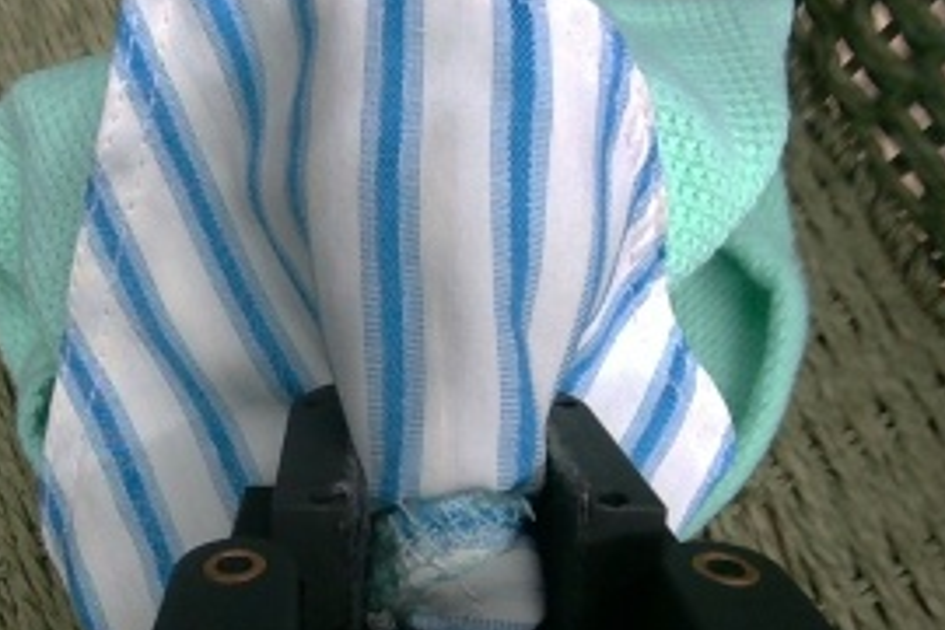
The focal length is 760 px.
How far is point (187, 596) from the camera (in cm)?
6.7
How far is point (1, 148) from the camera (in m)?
0.129
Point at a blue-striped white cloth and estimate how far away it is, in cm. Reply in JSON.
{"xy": [376, 222], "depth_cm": 8.2}
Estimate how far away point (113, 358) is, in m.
0.104
